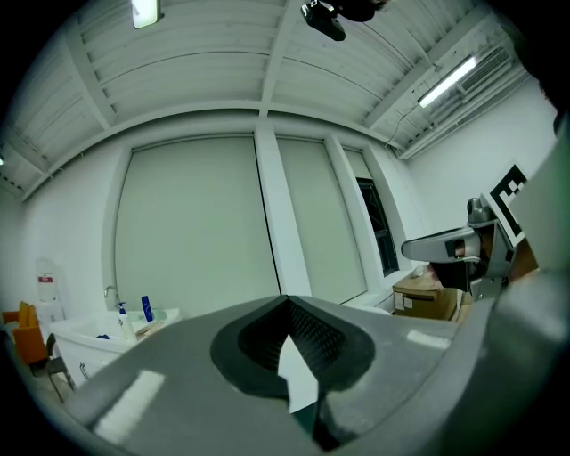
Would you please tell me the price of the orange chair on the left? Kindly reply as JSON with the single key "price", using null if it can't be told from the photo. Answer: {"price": null}
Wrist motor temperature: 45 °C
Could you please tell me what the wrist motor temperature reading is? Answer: The wrist motor temperature reads 45 °C.
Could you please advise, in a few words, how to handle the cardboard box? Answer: Support it from underneath when lifting.
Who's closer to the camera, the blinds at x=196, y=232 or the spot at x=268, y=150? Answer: the blinds at x=196, y=232
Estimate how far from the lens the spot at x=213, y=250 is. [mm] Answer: about 997 mm
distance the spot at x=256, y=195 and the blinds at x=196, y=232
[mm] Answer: about 622 mm
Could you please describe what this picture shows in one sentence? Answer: A wide-angle view from a gripper shows a white room with tall covered windows, a sink with bottles beside it on the left, and a cardboard box and robotic equipment on the right.
